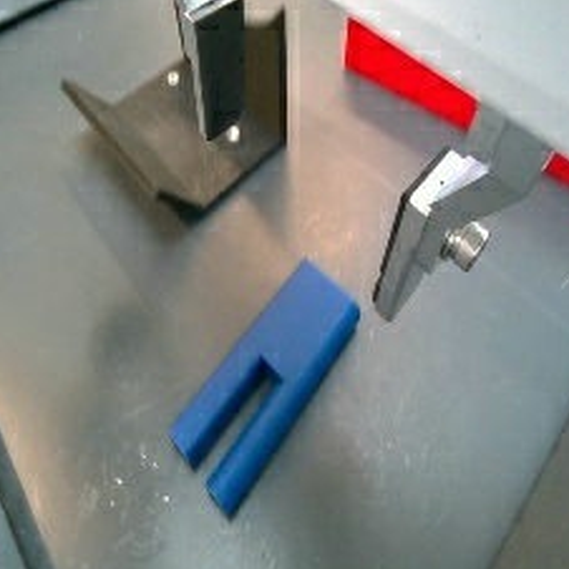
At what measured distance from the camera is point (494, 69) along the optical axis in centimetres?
6.3

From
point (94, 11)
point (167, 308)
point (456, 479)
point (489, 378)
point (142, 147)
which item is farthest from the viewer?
point (94, 11)

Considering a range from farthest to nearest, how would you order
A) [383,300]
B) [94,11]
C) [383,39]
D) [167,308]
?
[94,11] > [383,39] > [167,308] > [383,300]

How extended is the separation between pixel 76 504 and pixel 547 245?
0.914ft

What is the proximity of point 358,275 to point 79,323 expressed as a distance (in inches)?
6.42

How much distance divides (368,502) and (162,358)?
0.384 feet

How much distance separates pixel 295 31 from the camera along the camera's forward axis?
357 millimetres

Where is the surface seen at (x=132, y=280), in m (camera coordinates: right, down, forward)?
(-0.092, -0.002, 0.235)

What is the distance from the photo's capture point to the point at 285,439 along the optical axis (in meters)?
0.191

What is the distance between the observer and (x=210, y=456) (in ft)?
0.617

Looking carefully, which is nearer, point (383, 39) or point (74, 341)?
point (74, 341)

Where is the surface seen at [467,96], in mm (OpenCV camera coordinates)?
(127, -98, 275)

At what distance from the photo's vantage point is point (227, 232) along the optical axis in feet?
0.822

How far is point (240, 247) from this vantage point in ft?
0.802

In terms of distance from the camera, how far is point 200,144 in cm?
27.8

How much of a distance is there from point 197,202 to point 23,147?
6.18 inches

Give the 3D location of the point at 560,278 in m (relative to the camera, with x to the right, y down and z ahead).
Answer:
(0.159, -0.003, 0.230)

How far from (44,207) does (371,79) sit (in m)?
0.256

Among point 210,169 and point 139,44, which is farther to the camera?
point 139,44

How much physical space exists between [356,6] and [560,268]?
0.715 ft

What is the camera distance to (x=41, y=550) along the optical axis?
170mm

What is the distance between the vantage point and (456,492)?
18.0 centimetres

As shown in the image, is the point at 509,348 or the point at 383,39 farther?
the point at 383,39
